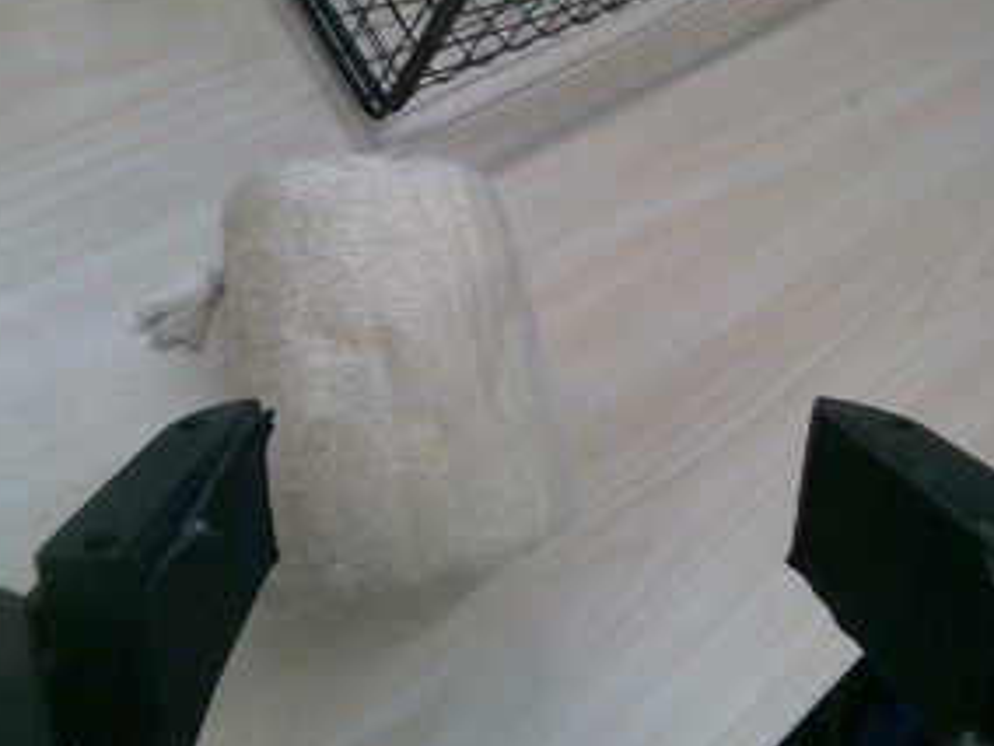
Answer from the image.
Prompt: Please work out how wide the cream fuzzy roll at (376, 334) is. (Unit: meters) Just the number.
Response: 0.051

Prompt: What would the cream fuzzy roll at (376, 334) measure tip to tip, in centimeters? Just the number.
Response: 7.2

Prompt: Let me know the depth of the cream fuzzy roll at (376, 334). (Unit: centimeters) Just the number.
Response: 12.9

